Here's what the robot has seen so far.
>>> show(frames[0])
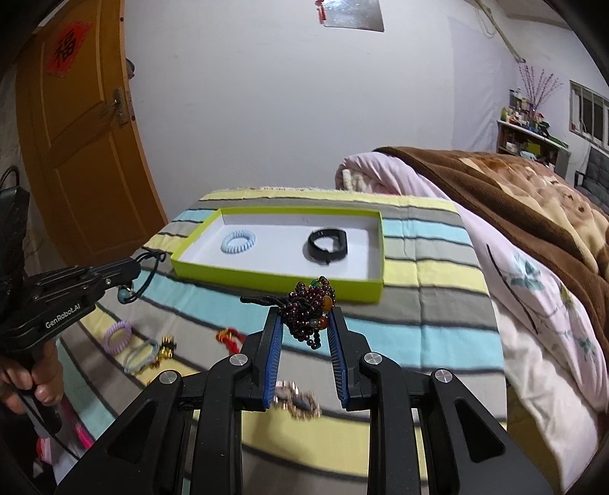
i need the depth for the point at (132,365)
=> 7.7 inches
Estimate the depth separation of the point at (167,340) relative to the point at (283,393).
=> 1.6 inches
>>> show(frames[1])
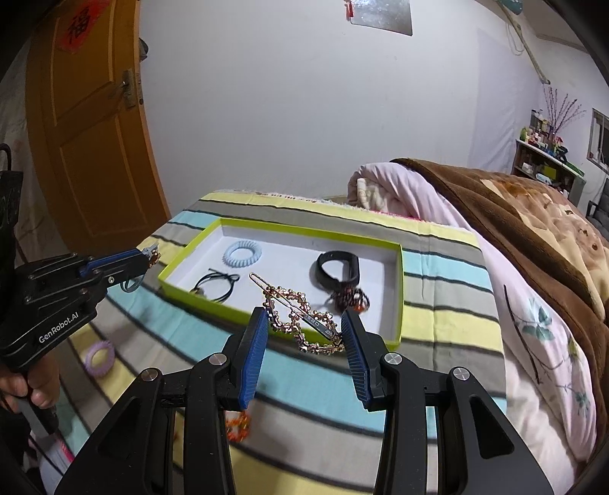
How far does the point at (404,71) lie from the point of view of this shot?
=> 37.6 inches
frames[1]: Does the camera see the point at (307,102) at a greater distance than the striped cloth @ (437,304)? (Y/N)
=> Y
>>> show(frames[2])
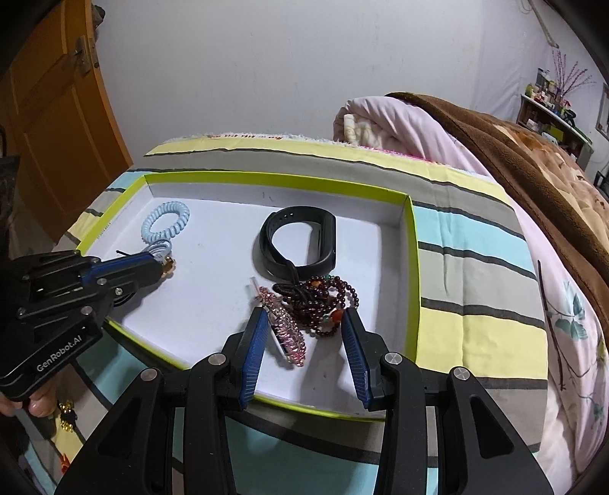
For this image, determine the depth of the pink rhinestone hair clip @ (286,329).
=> 4.8 inches
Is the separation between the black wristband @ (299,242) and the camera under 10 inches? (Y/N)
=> Y
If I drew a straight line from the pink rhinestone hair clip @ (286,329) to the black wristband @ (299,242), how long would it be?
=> 2.9 inches
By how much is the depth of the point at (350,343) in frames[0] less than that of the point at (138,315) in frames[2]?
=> 2.2 inches
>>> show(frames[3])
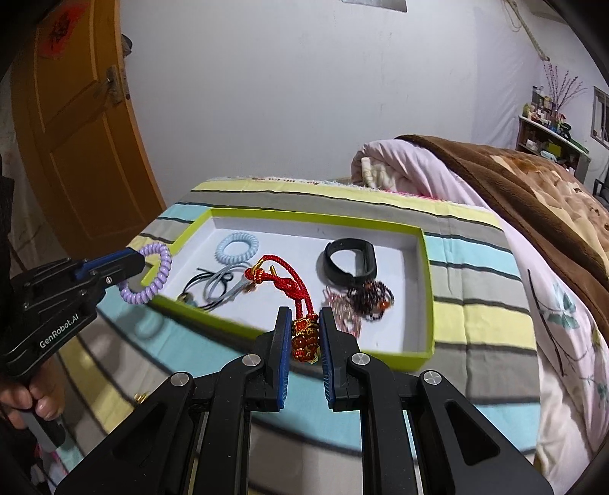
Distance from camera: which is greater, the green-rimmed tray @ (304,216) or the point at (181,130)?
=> the point at (181,130)
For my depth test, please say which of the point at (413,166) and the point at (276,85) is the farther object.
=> the point at (276,85)
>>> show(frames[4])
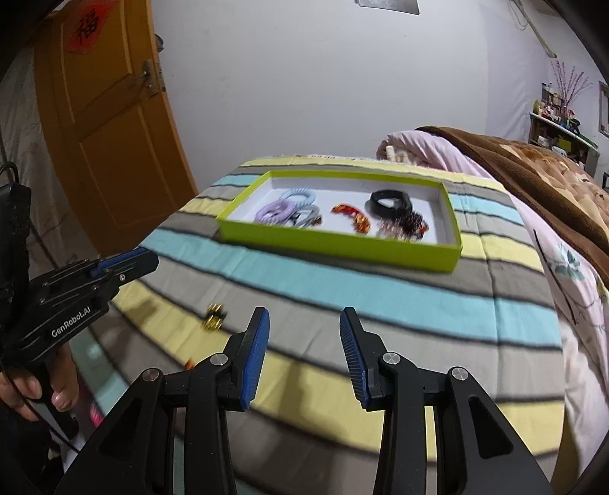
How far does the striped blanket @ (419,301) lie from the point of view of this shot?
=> 7.4 inches
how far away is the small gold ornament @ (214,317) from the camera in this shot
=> 7.9 inches
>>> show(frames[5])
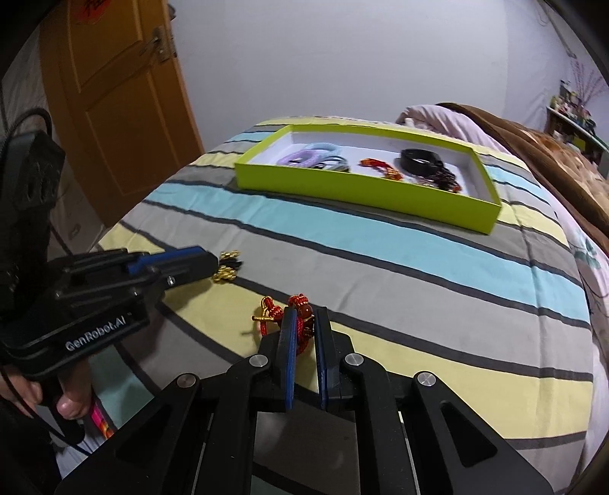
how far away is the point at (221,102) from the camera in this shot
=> 41.4 inches
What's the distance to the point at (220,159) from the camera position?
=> 13.5 inches
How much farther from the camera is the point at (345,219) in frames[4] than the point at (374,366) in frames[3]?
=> 8.7 inches
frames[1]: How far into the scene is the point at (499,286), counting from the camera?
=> 12.1 inches
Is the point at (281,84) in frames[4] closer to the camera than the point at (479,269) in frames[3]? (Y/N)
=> N
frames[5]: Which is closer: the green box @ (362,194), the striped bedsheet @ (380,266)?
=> the striped bedsheet
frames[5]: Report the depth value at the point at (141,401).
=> 4.1 inches
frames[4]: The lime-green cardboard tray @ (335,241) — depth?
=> 9.1 inches
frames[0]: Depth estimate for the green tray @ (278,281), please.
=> 9.9 inches
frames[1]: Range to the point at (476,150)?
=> 51.8 inches
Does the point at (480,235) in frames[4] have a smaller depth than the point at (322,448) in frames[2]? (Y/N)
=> N
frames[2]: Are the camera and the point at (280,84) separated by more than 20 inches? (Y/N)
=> Y
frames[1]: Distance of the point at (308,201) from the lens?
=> 17.9 inches
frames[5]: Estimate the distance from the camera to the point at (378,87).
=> 39.9 inches
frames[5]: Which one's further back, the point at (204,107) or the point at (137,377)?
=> the point at (204,107)
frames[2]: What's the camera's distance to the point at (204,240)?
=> 7.2 inches
